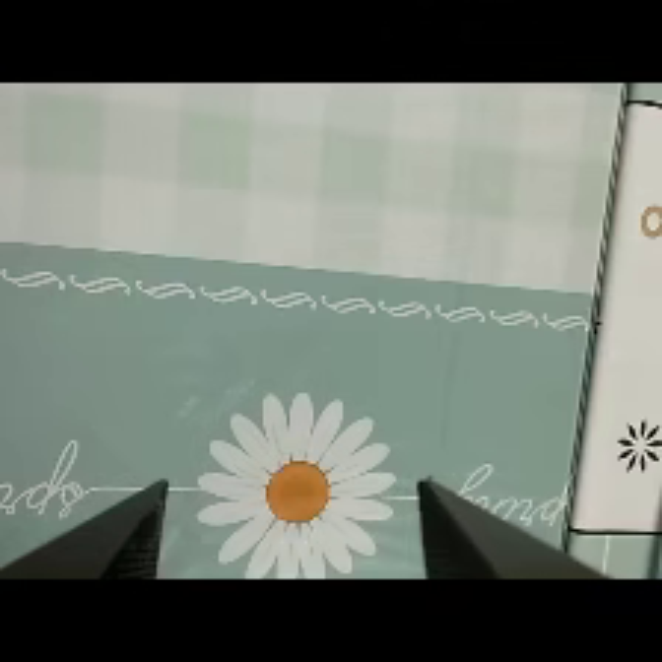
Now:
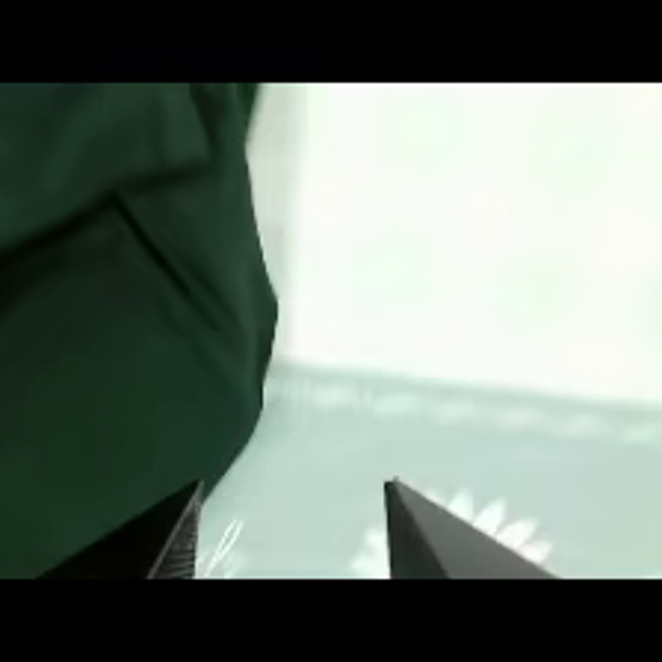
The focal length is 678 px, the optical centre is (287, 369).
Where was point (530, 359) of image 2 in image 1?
[347, 237]
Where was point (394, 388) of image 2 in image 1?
[220, 275]
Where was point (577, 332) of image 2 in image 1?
[386, 209]
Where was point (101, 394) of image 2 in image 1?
out of view
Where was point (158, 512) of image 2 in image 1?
on the gripper
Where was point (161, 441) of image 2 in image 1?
out of view
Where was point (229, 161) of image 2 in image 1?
out of view
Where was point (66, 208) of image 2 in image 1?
out of view
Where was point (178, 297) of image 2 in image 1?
out of view
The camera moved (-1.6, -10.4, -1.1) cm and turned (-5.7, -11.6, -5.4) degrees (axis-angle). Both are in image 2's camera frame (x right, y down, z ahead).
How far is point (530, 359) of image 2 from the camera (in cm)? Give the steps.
Match in image 1: (347, 237)
Lens distortion: small
Without the rotation = (347, 237) rotated by (5.7, 11.6, 5.4) degrees = (510, 172)
Disparity in y = 172 − 359 = -187 px
Pixels from centre = 172 − 369 = -197 px
Depth = (focal length × move down − pixels from centre × move ahead) ÷ disparity = (678 × (-10.4) − (-197) × (-1.1)) ÷ (-187) = (-7051.2 − 216.7) ÷ (-187) = -7267.9 ÷ (-187) = 38.9 cm
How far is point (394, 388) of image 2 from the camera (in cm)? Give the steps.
Match in image 1: (220, 275)
Lens distortion: small
Without the rotation = (220, 275) rotated by (5.7, 11.6, 5.4) degrees = (370, 205)
Disparity in y = 205 − 388 = -183 px
Pixels from centre = 205 − 369 = -164 px
Depth = (focal length × move down − pixels from centre × move ahead) ÷ disparity = (678 × (-10.4) − (-164) × (-1.1)) ÷ (-183) = (-7051.2 − 180.4) ÷ (-183) = -7231.6 ÷ (-183) = 39.5 cm
